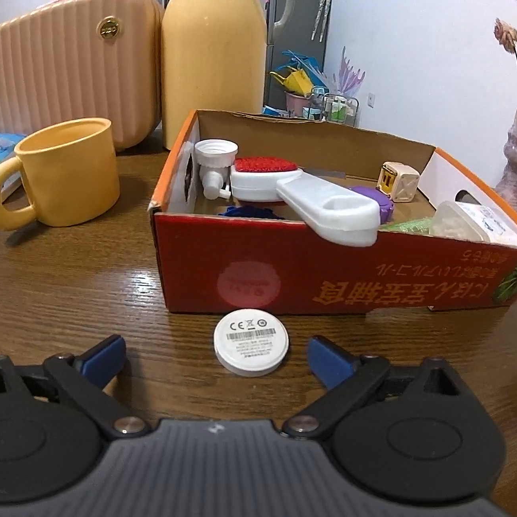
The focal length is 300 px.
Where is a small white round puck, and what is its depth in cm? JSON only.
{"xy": [251, 340], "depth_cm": 15.6}
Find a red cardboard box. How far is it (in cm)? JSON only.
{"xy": [218, 263], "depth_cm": 14.9}
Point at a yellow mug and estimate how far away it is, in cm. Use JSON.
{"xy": [65, 164], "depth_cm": 21.2}
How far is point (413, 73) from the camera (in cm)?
94.5
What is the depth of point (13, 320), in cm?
16.7
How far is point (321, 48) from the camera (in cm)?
212.6
